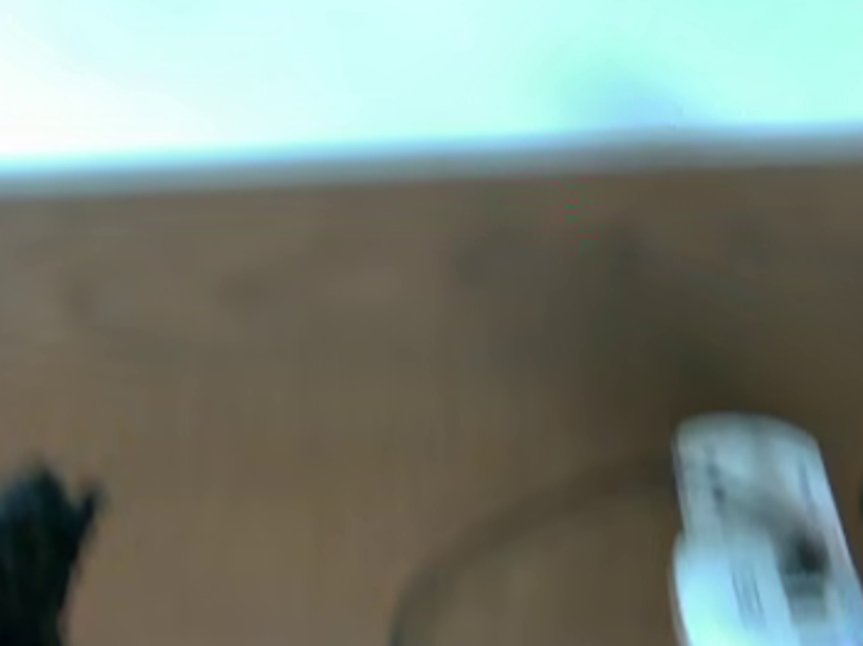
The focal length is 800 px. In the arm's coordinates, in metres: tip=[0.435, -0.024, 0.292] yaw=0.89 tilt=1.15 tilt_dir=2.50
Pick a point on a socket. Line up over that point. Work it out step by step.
Socket: at (775, 536)
Spot straight below the gripper: below the image
Error right in the image ≈ 0.121 m
Error up in the image ≈ 0.088 m
Image right, in the arm's axes = (cos(yaw), sin(yaw)) = (cos(0.89), sin(0.89)) = (0.629, 0.777)
Image up, in the arm's axes = (-sin(yaw), cos(yaw)) = (-0.777, 0.629)
Move = error right · image right + error up · image up = 0.121 · (0.629, 0.777) + 0.088 · (-0.777, 0.629) = (0.008, 0.149) m
Target = tip + move = (0.435, -0.024) + (0.008, 0.149) = (0.443, 0.125) m
Distance to move = √(0.008² + 0.149²) = 0.149 m
Lined up already (within 0.02 m)? 0.149 ≥ 0.02, so no
